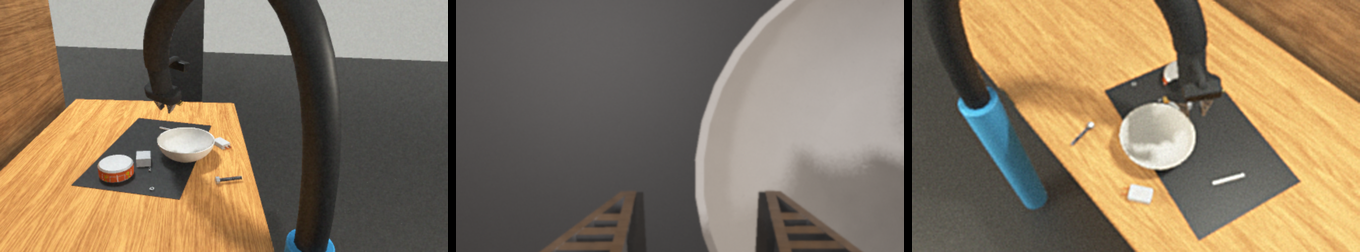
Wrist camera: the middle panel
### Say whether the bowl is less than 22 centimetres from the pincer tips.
yes

